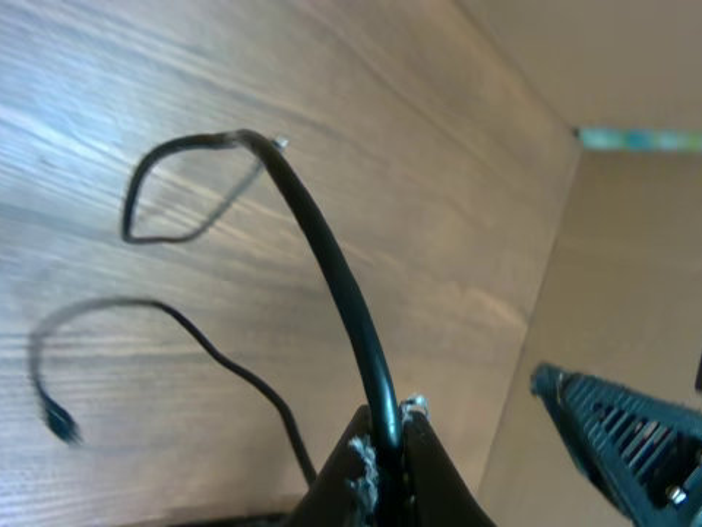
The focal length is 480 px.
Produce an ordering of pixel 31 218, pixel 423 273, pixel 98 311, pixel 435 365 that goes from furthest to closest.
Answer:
pixel 435 365 → pixel 423 273 → pixel 98 311 → pixel 31 218

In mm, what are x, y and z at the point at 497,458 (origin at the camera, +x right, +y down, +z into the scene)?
(302, 402, 947)

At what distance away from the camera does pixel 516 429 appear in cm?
93.5

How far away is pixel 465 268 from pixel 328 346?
290mm

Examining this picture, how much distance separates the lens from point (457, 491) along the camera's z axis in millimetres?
61

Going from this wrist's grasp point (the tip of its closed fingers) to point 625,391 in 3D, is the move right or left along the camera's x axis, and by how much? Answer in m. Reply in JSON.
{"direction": "right", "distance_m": 0.122}

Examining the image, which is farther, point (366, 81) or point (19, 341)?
point (366, 81)

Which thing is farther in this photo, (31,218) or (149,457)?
(149,457)

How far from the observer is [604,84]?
73.3 cm

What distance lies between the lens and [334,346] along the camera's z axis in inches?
25.33

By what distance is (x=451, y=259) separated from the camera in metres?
0.765

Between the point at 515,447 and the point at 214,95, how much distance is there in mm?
839

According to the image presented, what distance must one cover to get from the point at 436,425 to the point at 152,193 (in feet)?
1.970

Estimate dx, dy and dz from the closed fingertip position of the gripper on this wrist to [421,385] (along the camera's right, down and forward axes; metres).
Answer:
(0.110, 0.168, 0.683)

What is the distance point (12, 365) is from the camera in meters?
0.426

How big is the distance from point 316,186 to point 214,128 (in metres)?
0.137

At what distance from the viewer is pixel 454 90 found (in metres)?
0.697

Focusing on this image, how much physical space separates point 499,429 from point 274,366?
590mm

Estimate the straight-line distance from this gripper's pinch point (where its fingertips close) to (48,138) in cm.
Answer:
42.8

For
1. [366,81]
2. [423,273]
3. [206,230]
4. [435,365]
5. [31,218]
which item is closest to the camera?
[31,218]

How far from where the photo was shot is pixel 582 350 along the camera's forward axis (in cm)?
87.6

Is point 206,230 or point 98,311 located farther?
point 206,230

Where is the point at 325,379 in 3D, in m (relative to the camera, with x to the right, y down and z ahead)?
(-0.033, 0.156, 0.645)

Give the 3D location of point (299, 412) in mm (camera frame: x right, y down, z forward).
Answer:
(-66, 193, 627)

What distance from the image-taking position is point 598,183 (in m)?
0.934

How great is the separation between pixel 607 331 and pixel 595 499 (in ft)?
0.985

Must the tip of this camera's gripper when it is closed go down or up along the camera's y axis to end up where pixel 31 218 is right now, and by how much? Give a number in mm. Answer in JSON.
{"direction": "up", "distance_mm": 71}
